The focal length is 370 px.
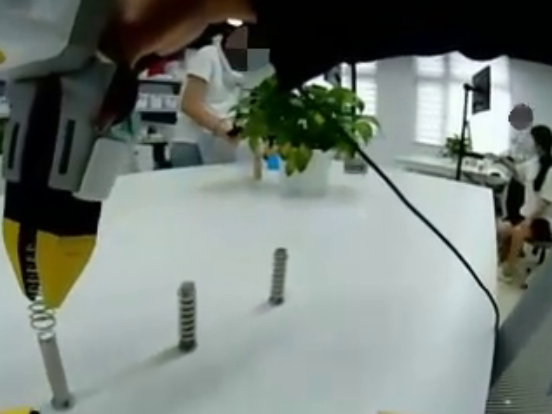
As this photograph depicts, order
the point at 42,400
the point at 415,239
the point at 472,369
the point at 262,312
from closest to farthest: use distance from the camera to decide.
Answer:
1. the point at 42,400
2. the point at 472,369
3. the point at 262,312
4. the point at 415,239

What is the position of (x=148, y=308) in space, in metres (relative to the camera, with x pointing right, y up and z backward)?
(-0.125, -0.100, -0.340)

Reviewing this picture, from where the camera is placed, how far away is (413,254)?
57.1cm

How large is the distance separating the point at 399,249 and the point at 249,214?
1.029ft

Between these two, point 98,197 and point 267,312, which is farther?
point 267,312

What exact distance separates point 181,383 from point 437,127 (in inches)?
199.09

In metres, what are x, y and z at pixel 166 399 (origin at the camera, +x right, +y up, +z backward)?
(-0.071, -0.130, -0.218)

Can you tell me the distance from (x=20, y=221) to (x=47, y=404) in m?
0.130

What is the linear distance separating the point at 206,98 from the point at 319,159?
0.790 m

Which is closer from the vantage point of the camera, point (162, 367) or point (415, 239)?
point (162, 367)

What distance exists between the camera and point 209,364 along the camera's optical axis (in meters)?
0.264

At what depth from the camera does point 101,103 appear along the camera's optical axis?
14.6cm

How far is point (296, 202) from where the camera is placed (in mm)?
903

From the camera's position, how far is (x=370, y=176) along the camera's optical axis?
1.583 meters

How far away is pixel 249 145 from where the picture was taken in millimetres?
1090

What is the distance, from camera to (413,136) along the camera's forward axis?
4.754 metres

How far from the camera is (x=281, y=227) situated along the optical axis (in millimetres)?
674
